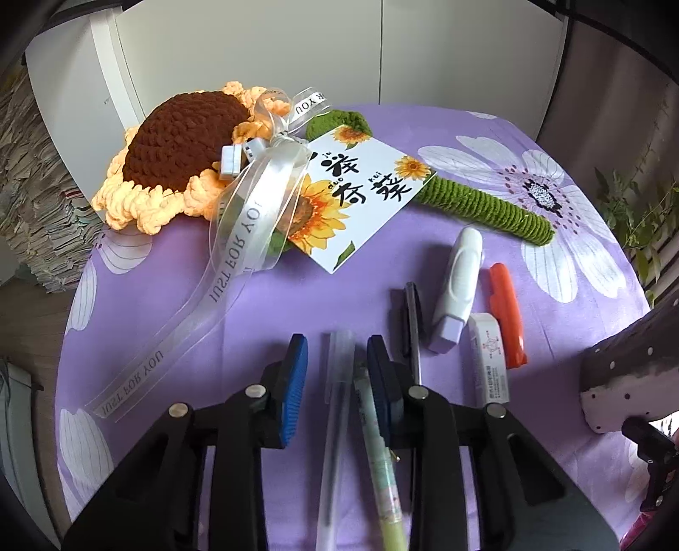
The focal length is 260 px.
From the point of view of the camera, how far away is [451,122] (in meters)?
0.28

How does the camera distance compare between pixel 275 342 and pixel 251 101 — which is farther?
pixel 251 101

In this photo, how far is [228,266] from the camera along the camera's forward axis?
0.435ft

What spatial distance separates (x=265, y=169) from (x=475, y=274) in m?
0.12

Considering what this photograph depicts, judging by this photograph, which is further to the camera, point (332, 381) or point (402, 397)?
point (332, 381)

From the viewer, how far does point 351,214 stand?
0.476 feet

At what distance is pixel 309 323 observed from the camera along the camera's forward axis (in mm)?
137

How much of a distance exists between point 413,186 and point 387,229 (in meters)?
0.03

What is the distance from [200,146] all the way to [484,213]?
0.21 metres

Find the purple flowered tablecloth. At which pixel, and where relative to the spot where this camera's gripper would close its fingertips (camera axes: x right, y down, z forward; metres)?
(170,305), offset (-0.112, -0.016, 0.014)

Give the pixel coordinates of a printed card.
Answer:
[352, 199]

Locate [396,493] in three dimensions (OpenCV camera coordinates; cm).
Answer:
(2.4, 9.5, 8.3)

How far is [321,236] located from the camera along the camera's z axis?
0.14 meters

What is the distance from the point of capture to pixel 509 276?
0.14 m

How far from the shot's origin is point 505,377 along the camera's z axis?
10.6 cm

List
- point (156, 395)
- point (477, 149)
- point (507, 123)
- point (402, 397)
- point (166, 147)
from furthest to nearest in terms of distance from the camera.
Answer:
point (507, 123), point (477, 149), point (166, 147), point (156, 395), point (402, 397)

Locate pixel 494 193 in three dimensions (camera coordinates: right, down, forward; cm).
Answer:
(13.9, -7.6, 19.8)

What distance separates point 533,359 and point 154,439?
18.1cm

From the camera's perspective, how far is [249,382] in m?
0.12

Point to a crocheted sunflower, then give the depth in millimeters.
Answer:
(178, 157), 152 millimeters
